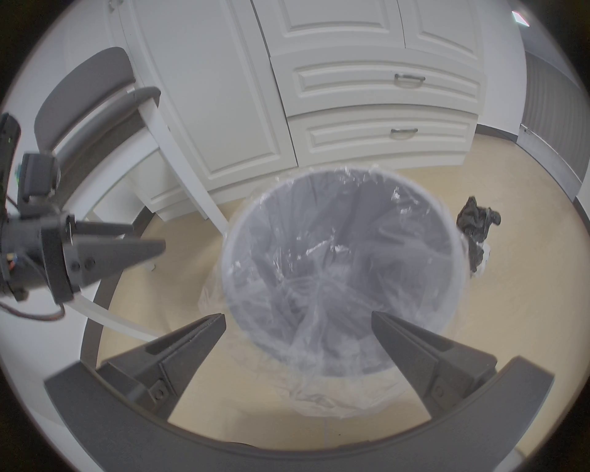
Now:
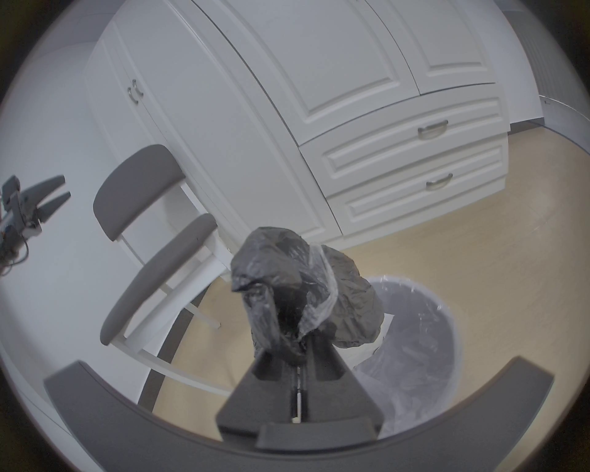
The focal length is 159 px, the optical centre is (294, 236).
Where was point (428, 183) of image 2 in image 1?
[392, 130]
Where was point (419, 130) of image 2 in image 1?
[396, 76]
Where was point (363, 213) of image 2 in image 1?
[324, 144]
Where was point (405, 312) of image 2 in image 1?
[373, 210]
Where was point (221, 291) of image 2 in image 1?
[157, 231]
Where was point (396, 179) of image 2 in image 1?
[363, 116]
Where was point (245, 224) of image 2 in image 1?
[191, 141]
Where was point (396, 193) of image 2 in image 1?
[360, 131]
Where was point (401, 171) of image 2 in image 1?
[369, 109]
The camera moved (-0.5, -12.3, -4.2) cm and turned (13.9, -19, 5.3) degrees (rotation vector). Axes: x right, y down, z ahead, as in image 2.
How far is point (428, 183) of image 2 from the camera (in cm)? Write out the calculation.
Match in image 1: (392, 130)
Lens distortion: too large to triangulate
Estimated depth ≈ 42.1 cm
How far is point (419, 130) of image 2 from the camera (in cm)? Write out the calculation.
Match in image 1: (396, 76)
Lens distortion: too large to triangulate
Estimated depth ≈ 32.2 cm
